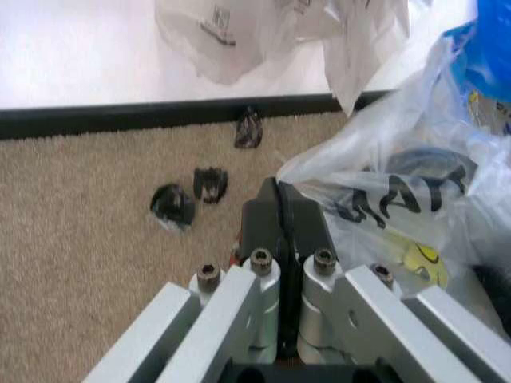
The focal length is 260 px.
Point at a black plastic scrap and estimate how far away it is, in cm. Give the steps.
Pixel: (210, 181)
Edges: (194, 185), (227, 185)
Size in pixels = 227 - 194 = 33 px
Actual size: about 6.1 cm
Depth = focal length * actual size / size in pixels = 260 * 6.1 / 33 = 48.1 cm
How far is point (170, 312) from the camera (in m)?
0.070
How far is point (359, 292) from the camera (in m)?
0.072
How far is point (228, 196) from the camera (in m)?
0.495
